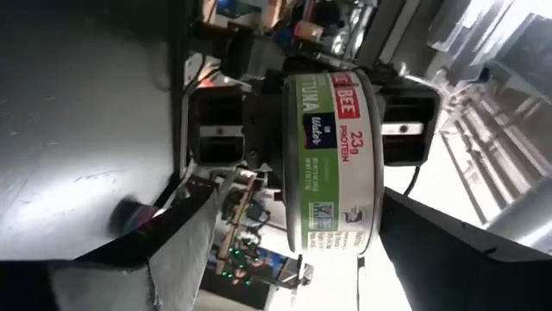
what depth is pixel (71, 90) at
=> 29.8 centimeters
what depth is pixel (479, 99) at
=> 260.1 centimeters
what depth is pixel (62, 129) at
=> 30.3 centimeters
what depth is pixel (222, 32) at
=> 47.5 centimeters
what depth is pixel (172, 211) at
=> 8.1 centimeters
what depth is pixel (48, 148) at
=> 29.3 centimeters
